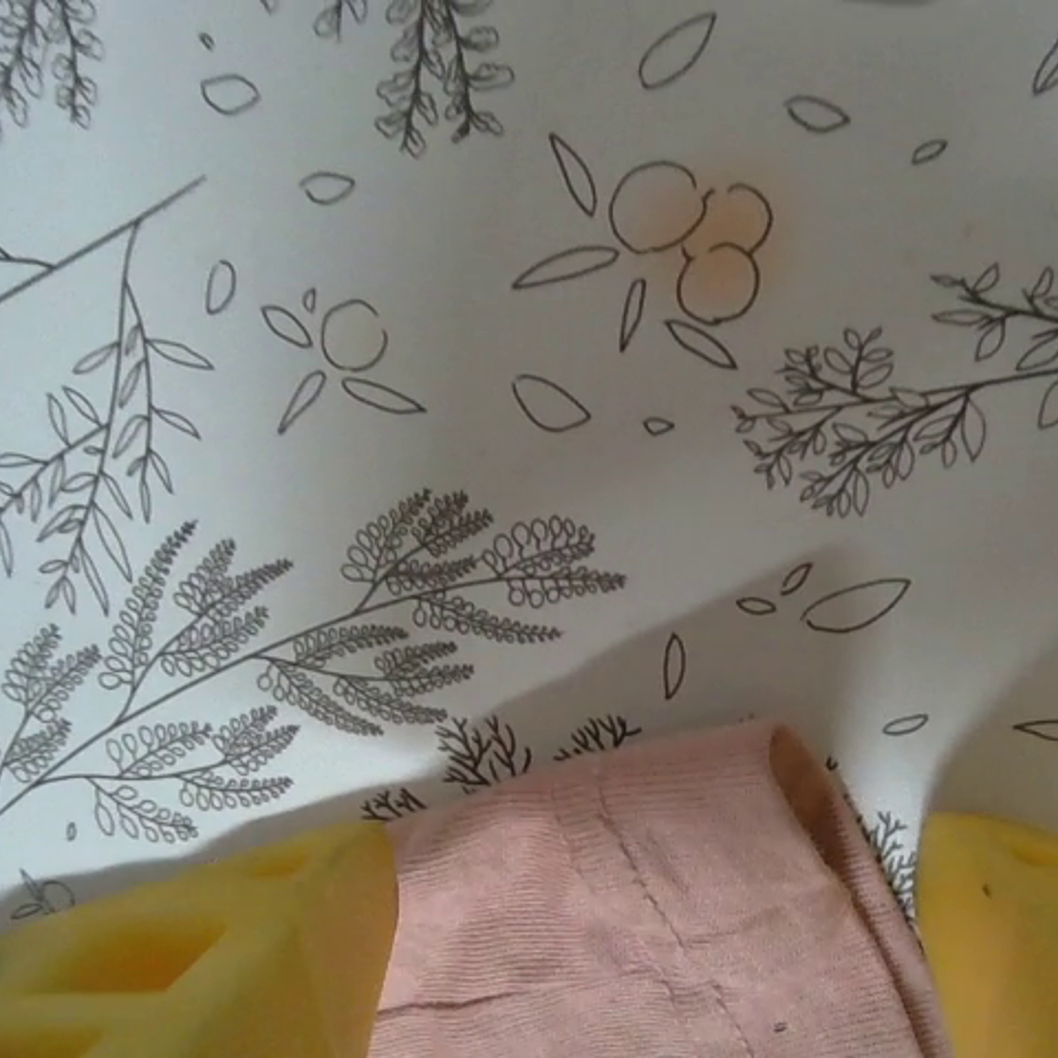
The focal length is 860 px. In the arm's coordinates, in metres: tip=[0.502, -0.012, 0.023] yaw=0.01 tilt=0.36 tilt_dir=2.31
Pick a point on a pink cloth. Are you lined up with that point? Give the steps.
Pink cloth: pixel (675, 898)
Where the gripper would land: (659, 850)
Offset right in the image ≈ 0.002 m
Offset up in the image ≈ -0.006 m
Image right, in the arm's axes = (cos(yaw), sin(yaw)) = (cos(0.01), sin(0.01)) = (1.000, 0.010)
Image up, in the arm's axes = (-sin(yaw), cos(yaw)) = (-0.010, 1.000)
Move = offset right × image right + offset up × image up = 0.002 × (1.000, 0.010) + (-0.006) × (-0.010, 1.000) = (0.002, -0.006) m
Goal = tip + move = (0.502, -0.012) + (0.002, -0.006) = (0.504, -0.018) m
Distance to move = √(0.002² + (-0.006)²) = 0.006 m
Lined up (within 0.02 m)? 0.006 < 0.02, so yes
